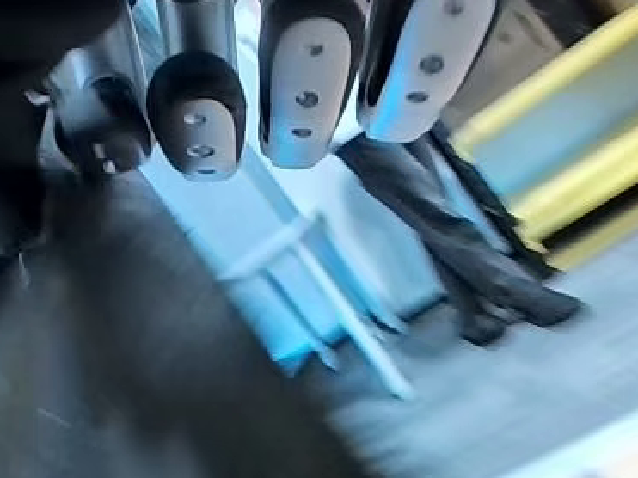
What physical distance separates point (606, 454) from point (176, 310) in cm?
32.7

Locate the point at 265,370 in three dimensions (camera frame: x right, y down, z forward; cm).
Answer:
(-1.2, 2.8, 11.4)

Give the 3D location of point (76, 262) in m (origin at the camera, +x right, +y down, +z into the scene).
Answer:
(-0.040, 0.004, 0.083)

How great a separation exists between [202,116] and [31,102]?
0.119 feet

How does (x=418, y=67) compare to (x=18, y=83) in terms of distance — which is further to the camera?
(x=418, y=67)

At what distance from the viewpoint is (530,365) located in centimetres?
147.3

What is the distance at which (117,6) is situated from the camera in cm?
5.9

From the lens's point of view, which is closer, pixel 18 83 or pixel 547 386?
pixel 18 83

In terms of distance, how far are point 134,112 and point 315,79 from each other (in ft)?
0.112

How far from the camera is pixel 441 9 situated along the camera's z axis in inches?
3.45

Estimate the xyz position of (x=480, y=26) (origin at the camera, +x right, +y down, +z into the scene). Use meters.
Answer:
(0.028, -0.038, 0.094)

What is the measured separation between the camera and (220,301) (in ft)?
0.388

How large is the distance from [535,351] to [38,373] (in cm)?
160.2

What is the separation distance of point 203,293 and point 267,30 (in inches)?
2.29

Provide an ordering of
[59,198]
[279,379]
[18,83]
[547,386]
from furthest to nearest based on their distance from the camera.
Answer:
[547,386] → [279,379] → [59,198] → [18,83]

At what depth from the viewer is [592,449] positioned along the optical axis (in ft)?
1.187

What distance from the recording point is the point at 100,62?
8.2cm

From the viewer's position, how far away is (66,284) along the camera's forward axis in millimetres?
80

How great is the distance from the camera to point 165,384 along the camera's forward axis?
9.8cm

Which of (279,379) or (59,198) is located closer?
(59,198)

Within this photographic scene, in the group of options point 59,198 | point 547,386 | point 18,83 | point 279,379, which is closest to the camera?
point 18,83

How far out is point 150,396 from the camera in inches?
3.79

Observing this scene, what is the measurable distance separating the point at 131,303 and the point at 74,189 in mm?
26
